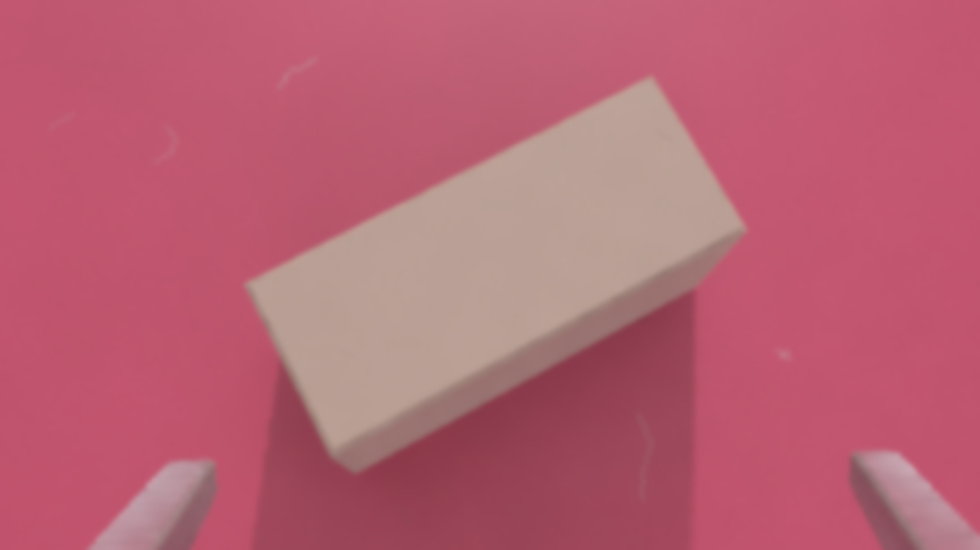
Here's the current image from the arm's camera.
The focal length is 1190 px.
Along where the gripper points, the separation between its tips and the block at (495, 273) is 4.3 cm.
